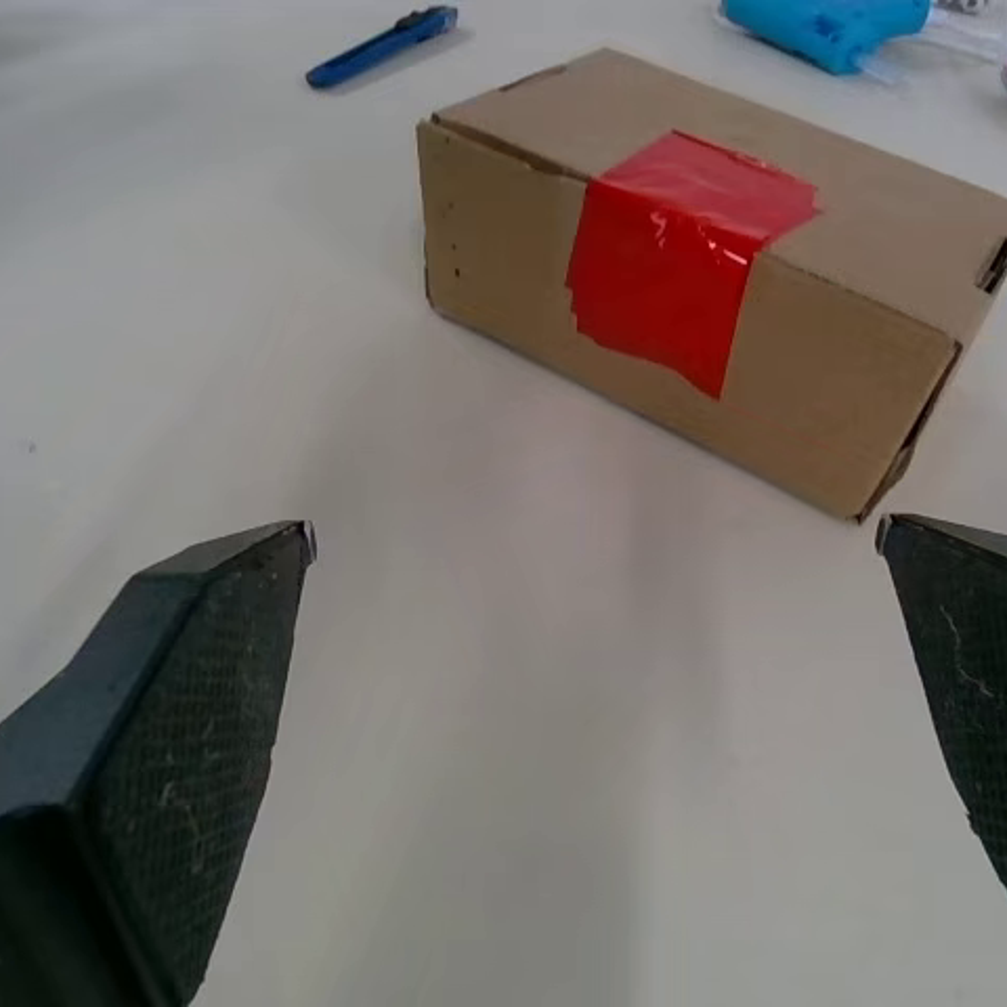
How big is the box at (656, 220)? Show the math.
Real size: about 14.9 cm
Edge pixels: (442, 111), (953, 373)
Apparent size = sqrt((953 - 442)^2 + (373 - 111)^2) = 574 px
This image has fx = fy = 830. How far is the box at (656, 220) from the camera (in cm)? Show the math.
Distance = focal length * real size / apparent size = 830 * 14.9 / 574 = 21.5 cm
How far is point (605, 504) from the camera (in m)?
0.227
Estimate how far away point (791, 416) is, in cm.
21.5
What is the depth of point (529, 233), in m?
0.230
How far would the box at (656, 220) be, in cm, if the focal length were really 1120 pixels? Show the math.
Distance = focal length * real size / apparent size = 1120 * 14.9 / 574 = 29.1 cm
